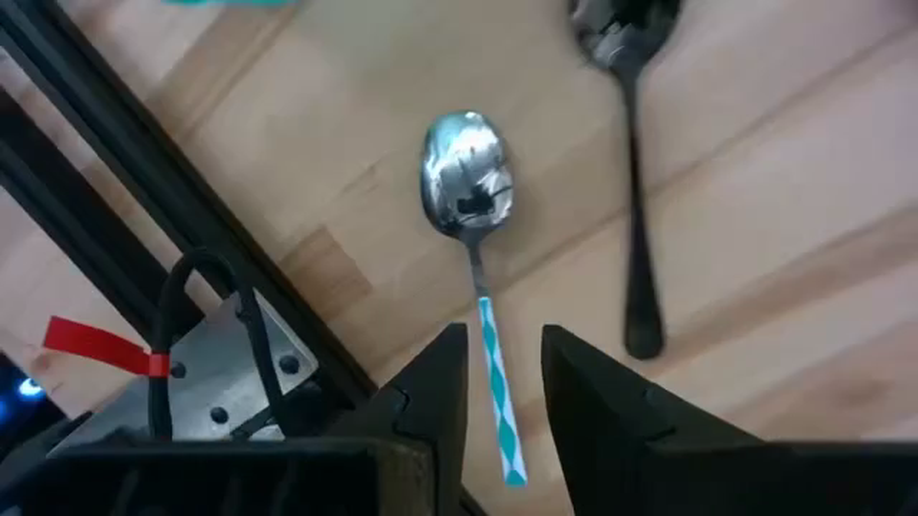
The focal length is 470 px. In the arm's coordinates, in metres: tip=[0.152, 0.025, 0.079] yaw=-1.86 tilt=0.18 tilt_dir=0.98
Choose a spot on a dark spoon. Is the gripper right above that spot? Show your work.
Dark spoon: at (641, 294)
Spot straight below the gripper: (525, 244)
Gap right in the image ≈ 0.050 m
Gap up in the image ≈ -0.020 m
Image right, in the arm's axes = (cos(yaw), sin(yaw)) = (cos(-1.86), sin(-1.86)) = (-0.285, -0.958)
Image up, in the arm's axes = (-sin(yaw), cos(yaw)) = (0.958, -0.285)
Move = gap right × image right + gap up × image up = 0.050 × (-0.285, -0.958) + (-0.020) × (0.958, -0.285) = (-0.033, -0.042) m
Target = tip + move = (0.152, 0.025) + (-0.033, -0.042) = (0.119, -0.017) m
Length of the move = √((-0.033)² + (-0.042)²) = 0.053 m
Lined up (within 0.02 m)? 0.053 ≥ 0.02, so no
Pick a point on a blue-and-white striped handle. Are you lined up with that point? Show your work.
Blue-and-white striped handle: at (489, 344)
Spot straight below the gripper: (525, 244)
Gap right in the image ≈ -0.014 m
Gap up in the image ≈ -0.046 m
Image right, in the arm's axes = (cos(yaw), sin(yaw)) = (cos(-1.86), sin(-1.86)) = (-0.285, -0.958)
Image up, in the arm's axes = (-sin(yaw), cos(yaw)) = (0.958, -0.285)
Move = gap right × image right + gap up × image up = -0.014 × (-0.285, -0.958) + (-0.046) × (0.958, -0.285) = (-0.040, 0.027) m
Target = tip + move = (0.152, 0.025) + (-0.040, 0.027) = (0.112, 0.052) m
Length of the move = √((-0.040)² + 0.027²) = 0.048 m
Lined up (within 0.02 m)? 0.048 ≥ 0.02, so no
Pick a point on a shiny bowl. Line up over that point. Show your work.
Shiny bowl: at (466, 164)
Spot straight below the gripper: (525, 244)
Gap right in the image ≈ -0.024 m
Gap up in the image ≈ 0.034 m
Image right, in the arm's axes = (cos(yaw), sin(yaw)) = (cos(-1.86), sin(-1.86)) = (-0.285, -0.958)
Image up, in the arm's axes = (-sin(yaw), cos(yaw)) = (0.958, -0.285)
Move = gap right × image right + gap up × image up = -0.024 × (-0.285, -0.958) + 0.034 × (0.958, -0.285) = (0.039, 0.013) m
Target = tip + move = (0.152, 0.025) + (0.039, 0.013) = (0.191, 0.038) m
Length of the move = √(0.039² + 0.013²) = 0.041 m
Lined up to begin with (within 0.02 m)? 0.041 ≥ 0.02, so no
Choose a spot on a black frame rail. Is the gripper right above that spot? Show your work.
Black frame rail: at (171, 215)
Spot straight below the gripper: (525, 244)
Gap right in the image ≈ -0.152 m
Gap up in the image ≈ 0.011 m
Image right, in the arm's axes = (cos(yaw), sin(yaw)) = (cos(-1.86), sin(-1.86)) = (-0.285, -0.958)
Image up, in the arm's axes = (-sin(yaw), cos(yaw)) = (0.958, -0.285)
Move = gap right × image right + gap up × image up = -0.152 × (-0.285, -0.958) + 0.011 × (0.958, -0.285) = (0.054, 0.142) m
Target = tip + move = (0.152, 0.025) + (0.054, 0.142) = (0.206, 0.167) m
Length of the move = √(0.054² + 0.142²) = 0.152 m
Lined up (within 0.02 m)? 0.152 ≥ 0.02, so no
